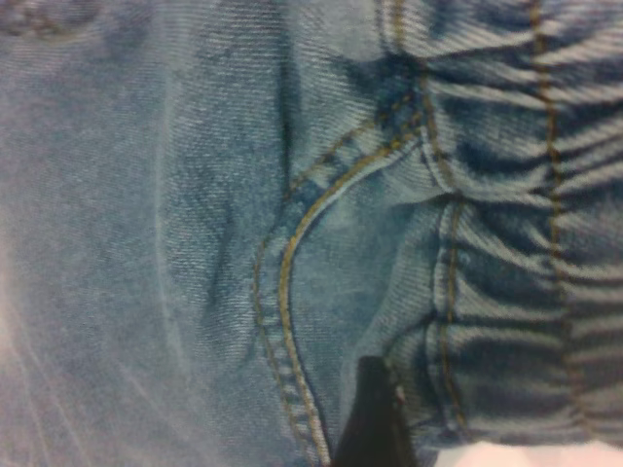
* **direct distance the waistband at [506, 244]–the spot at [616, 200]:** 21mm
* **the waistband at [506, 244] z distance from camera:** 119mm
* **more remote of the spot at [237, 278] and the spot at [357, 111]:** The spot at [237, 278]
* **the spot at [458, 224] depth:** 124mm
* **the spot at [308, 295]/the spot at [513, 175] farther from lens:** The spot at [308, 295]
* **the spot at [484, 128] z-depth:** 116mm
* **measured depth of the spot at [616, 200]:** 109mm
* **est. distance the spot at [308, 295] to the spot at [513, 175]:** 57mm
